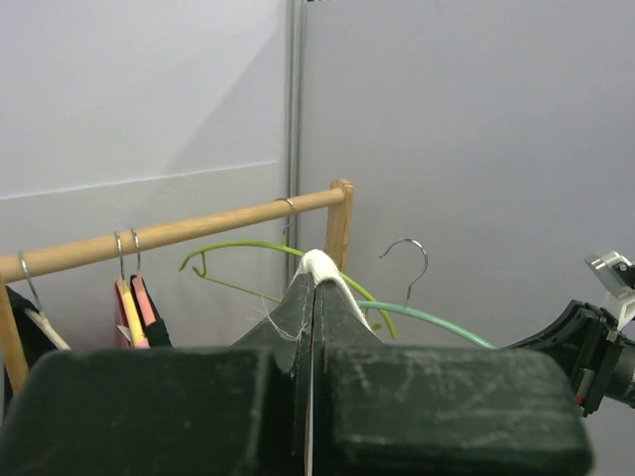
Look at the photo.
Prompt: Is point [152, 401] located more distant from the camera compared to point [375, 69]?
[A] Yes
[B] No
Response: [B] No

Prompt: Give me the difference in range between point [310, 86] and point [196, 67], the first being farther.
[A] 6.8 inches
[B] 13.3 inches
Response: [A] 6.8 inches

Prompt: How far away does point [55, 299] sit from the point where this was shot?
[A] 24.8 inches
[B] 54.5 inches
Response: [A] 24.8 inches

Prompt: Point [229, 298]: less than 60 inches from camera?
[A] No
[B] Yes
Response: [B] Yes

Prompt: How much distance lies between point [152, 401] and point [196, 67], point to point?
[A] 31.5 inches
[B] 54.4 inches
Response: [A] 31.5 inches

Prompt: distance point [375, 69] and point [229, 298]
[A] 49.3 inches
[B] 11.8 inches
[C] 24.1 inches
Response: [C] 24.1 inches

